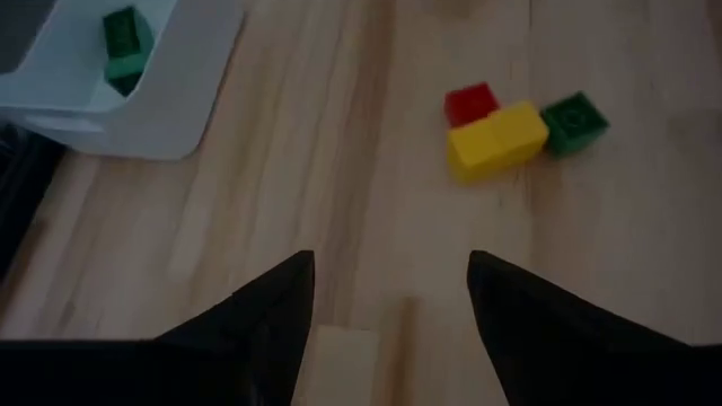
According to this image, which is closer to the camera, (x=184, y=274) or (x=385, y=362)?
(x=385, y=362)

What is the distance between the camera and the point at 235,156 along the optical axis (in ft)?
0.969

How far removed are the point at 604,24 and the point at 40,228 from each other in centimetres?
49.1

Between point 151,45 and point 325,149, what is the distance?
202 millimetres

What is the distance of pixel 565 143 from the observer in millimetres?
241

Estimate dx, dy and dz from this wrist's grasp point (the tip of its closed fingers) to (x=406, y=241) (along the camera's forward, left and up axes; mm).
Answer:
(143, -20, -6)

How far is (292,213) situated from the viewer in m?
0.271

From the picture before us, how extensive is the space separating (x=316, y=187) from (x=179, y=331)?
0.713 feet

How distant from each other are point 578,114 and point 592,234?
81 millimetres

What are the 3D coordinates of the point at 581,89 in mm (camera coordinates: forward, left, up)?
(278, -167, 89)

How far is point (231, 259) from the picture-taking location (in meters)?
0.264

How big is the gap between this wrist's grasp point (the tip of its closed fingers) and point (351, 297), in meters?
0.142

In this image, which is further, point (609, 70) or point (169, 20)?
point (609, 70)

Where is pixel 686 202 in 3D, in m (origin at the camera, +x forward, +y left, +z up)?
(0.238, -0.213, 0.002)

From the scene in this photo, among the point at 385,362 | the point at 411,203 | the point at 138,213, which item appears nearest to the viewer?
the point at 385,362

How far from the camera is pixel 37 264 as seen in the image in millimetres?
283

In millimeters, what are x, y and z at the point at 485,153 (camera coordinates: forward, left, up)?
(236, -79, 34)

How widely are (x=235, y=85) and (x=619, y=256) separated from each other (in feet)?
1.062

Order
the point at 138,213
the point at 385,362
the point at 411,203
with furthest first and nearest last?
1. the point at 138,213
2. the point at 411,203
3. the point at 385,362

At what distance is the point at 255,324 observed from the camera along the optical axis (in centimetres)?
6.3

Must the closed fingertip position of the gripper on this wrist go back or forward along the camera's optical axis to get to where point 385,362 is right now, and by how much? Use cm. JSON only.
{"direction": "forward", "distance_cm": 11.8}

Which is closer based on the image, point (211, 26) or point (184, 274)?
point (184, 274)

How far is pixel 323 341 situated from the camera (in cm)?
23.6

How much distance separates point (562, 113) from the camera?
0.248 meters

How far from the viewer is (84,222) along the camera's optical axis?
0.291m

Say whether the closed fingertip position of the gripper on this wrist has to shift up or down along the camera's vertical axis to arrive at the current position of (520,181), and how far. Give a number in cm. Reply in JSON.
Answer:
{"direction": "up", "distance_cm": 3.7}

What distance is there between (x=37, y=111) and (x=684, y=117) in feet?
1.458
